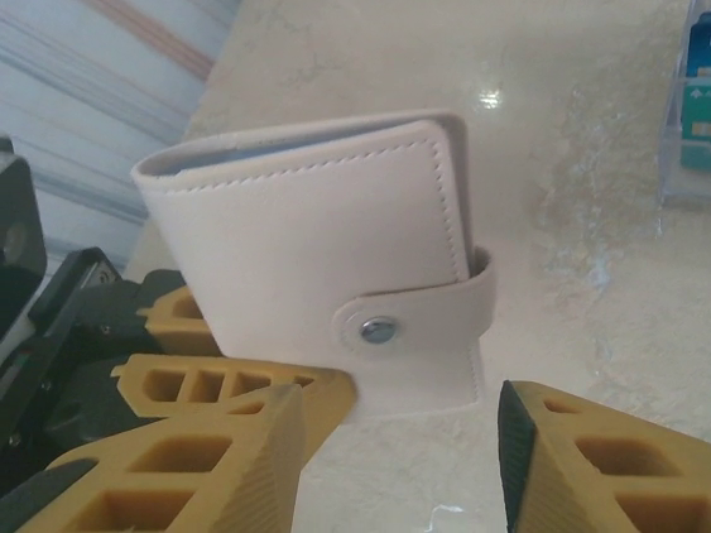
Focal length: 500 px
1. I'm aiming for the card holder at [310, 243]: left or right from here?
Left for the card holder at [310, 243].
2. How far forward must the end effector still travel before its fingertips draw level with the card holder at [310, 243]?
Close to 1.3 in.
